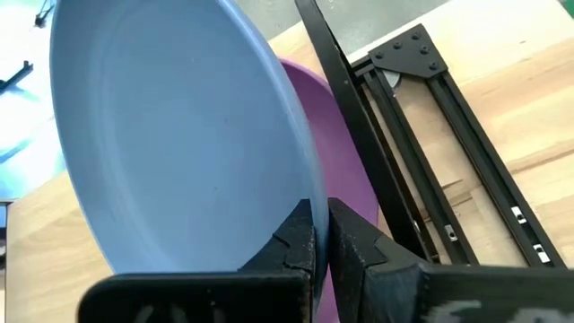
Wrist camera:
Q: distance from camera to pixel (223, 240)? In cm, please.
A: It's 14.7 cm away.
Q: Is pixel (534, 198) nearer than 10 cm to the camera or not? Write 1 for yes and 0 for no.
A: 0
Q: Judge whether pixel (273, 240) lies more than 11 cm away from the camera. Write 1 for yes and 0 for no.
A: 0
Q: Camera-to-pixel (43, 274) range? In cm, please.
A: About 28.3 cm from the camera.
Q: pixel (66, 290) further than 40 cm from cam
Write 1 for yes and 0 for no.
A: 0
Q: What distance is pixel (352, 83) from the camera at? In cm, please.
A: It's roughly 16.2 cm from the lens.
